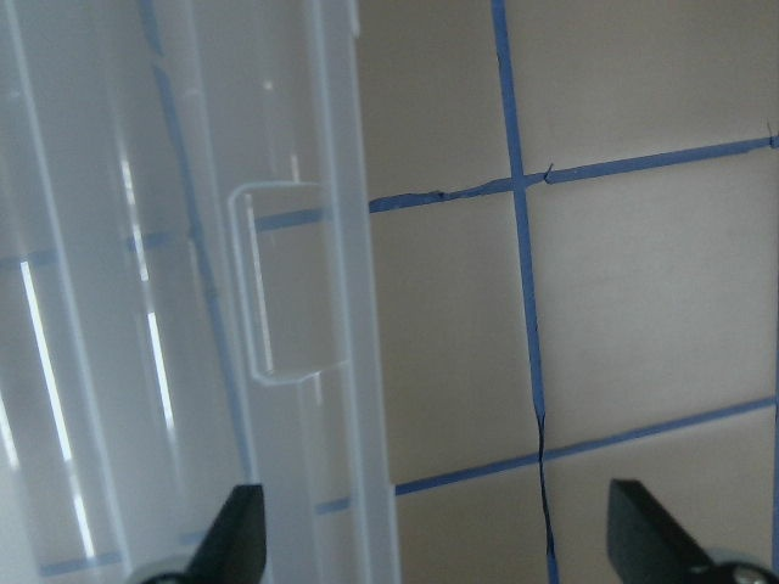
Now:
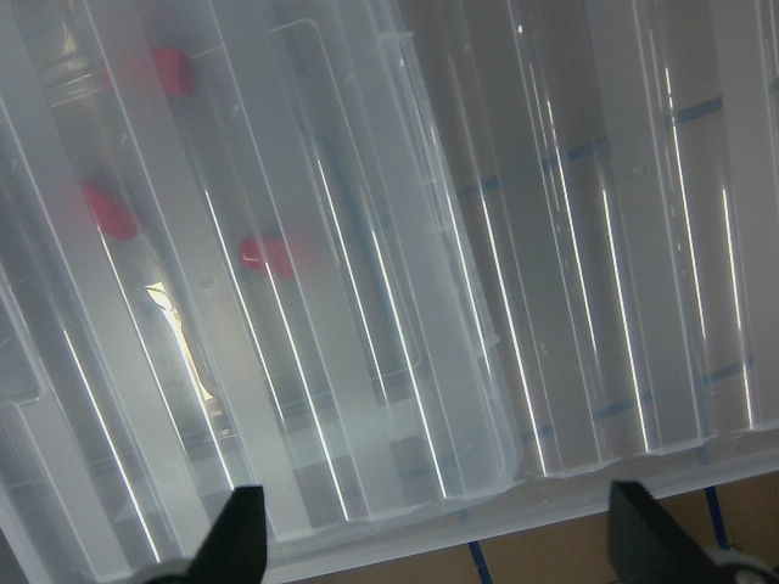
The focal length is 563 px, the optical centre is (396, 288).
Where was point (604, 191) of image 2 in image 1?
out of view
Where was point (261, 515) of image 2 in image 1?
on the gripper
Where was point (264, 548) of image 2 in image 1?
on the gripper
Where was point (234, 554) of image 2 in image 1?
on the gripper
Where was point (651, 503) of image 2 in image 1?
on the gripper
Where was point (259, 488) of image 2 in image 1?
on the gripper
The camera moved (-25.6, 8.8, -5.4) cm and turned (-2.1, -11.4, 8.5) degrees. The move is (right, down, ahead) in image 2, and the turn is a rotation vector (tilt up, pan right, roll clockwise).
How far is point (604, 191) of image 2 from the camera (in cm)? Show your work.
Match in image 1: out of view, so can't triangulate
Estimated depth ≈ 32.0 cm
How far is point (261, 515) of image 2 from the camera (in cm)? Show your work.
Match in image 1: it moves with the camera, so can't triangulate
Estimated depth ≈ 14.2 cm
